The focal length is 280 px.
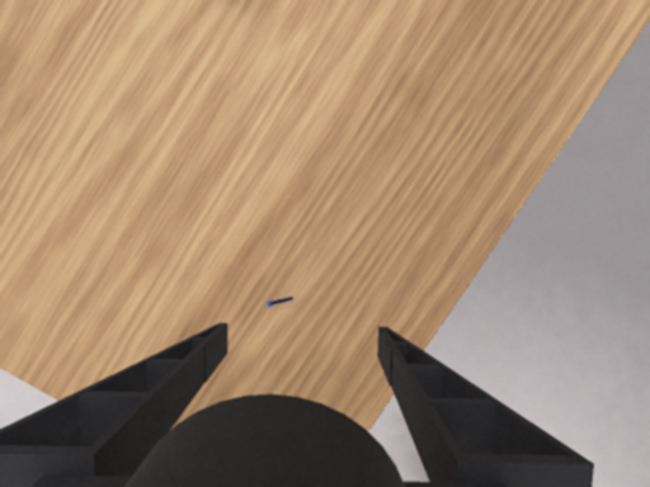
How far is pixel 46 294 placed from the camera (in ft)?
0.88

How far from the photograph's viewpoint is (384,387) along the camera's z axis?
291 millimetres

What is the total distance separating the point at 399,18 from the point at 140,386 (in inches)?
13.48

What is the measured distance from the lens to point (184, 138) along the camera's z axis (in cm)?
26.5

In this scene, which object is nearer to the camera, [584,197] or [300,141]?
[300,141]

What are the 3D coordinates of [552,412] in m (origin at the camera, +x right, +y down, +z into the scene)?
(0.871, 0.647, 1.076)

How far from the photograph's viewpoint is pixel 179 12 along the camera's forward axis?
0.844 feet

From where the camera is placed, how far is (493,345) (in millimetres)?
1046

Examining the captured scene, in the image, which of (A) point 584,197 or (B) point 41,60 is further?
(A) point 584,197

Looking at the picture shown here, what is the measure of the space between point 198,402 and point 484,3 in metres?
0.48

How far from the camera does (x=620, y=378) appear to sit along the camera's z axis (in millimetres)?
1079

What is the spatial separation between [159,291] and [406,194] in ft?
0.85

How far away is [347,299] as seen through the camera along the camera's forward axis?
28.3cm

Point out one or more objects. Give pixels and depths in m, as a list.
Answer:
- bolt (279, 301): 0.275 m

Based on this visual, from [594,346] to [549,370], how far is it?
196mm

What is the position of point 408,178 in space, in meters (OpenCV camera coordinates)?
(0.082, -0.064, 0.277)

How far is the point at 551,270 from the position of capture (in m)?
1.04
